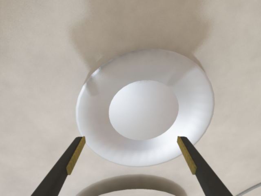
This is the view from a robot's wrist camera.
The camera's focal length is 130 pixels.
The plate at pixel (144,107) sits 162 mm from the camera.
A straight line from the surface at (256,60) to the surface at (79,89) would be 207 mm long.
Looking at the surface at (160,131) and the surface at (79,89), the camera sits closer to the surface at (79,89).
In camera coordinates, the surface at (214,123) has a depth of 187 mm.
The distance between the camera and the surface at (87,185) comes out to 229 mm.
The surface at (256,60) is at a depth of 150 mm.
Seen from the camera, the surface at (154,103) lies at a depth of 161 mm.
